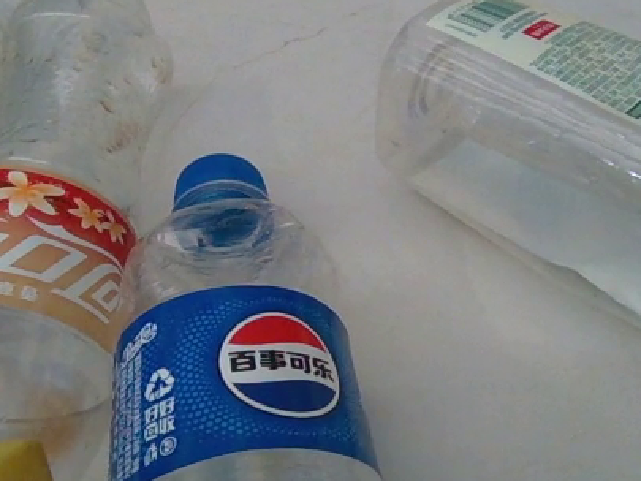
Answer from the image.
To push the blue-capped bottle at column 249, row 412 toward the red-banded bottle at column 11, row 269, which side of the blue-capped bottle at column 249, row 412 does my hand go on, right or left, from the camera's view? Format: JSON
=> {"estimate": "right"}
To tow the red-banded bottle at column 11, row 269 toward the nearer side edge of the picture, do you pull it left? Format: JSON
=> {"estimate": "yes"}
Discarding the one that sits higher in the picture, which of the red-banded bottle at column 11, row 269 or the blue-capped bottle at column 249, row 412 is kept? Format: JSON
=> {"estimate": "the blue-capped bottle"}
